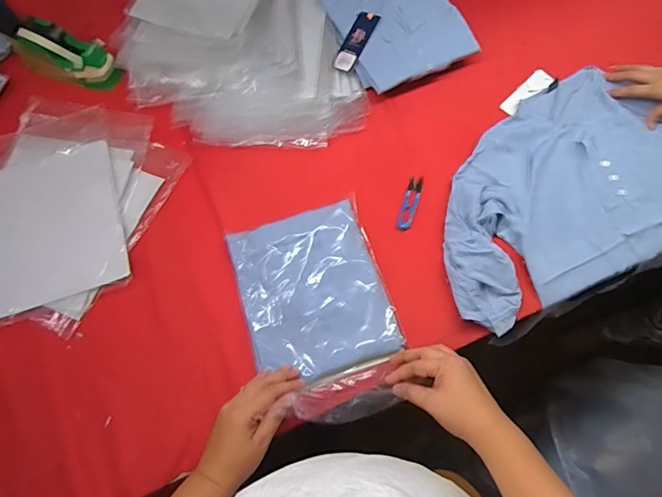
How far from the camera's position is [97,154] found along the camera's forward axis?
0.77m

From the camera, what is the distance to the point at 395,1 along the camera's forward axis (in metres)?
0.79

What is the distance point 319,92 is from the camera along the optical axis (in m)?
0.76

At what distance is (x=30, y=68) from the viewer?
810 millimetres

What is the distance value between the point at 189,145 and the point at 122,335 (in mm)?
327

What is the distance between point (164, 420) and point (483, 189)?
0.59 metres

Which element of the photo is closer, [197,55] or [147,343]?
[147,343]

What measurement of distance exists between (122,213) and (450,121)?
0.59m

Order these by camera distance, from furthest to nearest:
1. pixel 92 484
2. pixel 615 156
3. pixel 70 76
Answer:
pixel 70 76
pixel 615 156
pixel 92 484

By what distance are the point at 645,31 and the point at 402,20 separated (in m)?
0.56

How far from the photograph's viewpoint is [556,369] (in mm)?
1415

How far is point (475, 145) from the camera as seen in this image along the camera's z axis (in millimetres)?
747

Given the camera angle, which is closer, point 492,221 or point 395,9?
point 492,221

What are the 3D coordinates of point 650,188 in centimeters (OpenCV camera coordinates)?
(55.5, -10.5, 72.0)

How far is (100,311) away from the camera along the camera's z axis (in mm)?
669

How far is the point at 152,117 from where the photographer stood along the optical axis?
0.79m

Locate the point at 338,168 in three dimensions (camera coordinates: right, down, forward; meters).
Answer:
(0.014, -0.143, 0.758)

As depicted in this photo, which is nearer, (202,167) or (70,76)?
(202,167)

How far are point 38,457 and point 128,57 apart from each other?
0.65 metres

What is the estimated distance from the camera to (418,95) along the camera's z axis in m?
0.79

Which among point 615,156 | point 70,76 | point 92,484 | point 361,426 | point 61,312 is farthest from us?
point 361,426

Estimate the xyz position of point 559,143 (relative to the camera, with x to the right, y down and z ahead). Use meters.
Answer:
(0.399, -0.183, 0.727)

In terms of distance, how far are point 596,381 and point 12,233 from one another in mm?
1403
